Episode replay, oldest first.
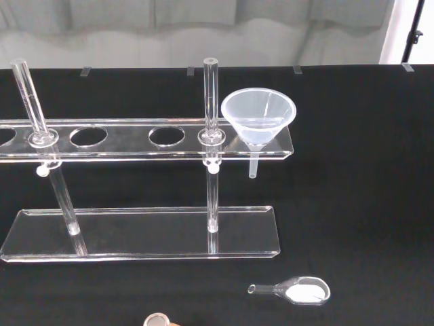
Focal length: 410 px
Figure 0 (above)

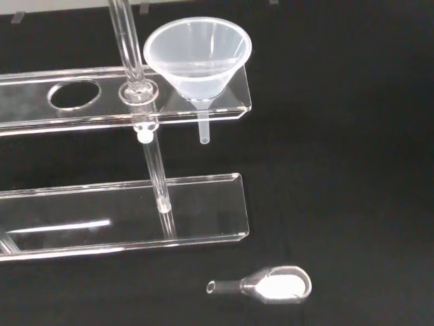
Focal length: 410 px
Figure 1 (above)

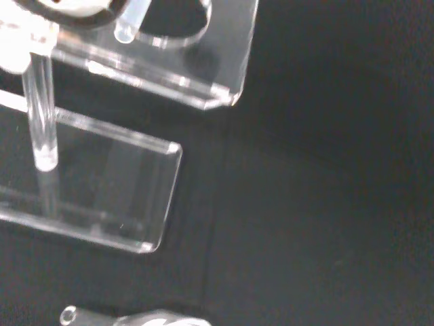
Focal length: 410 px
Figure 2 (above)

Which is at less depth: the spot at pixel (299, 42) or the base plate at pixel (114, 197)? The base plate at pixel (114, 197)
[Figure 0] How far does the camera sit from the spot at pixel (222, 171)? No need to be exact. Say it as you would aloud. Seven hundred fifty-two millimetres
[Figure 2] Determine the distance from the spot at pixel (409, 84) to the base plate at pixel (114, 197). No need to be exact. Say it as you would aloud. Three hundred ninety millimetres
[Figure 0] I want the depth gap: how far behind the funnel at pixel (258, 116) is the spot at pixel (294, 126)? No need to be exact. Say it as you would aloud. Three hundred thirty-eight millimetres
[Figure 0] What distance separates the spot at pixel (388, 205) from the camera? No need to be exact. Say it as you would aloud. Six hundred eighty-nine millimetres
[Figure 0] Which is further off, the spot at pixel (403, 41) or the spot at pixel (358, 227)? The spot at pixel (403, 41)
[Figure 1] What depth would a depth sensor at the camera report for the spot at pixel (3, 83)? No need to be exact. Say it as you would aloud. Three hundred eighty-one millimetres
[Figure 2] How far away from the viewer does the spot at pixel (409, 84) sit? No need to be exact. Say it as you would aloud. Five hundred nineteen millimetres
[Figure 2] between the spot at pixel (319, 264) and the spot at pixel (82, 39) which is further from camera The spot at pixel (319, 264)
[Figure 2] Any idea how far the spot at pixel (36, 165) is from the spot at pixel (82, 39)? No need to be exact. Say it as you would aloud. One hundred eighty-nine millimetres
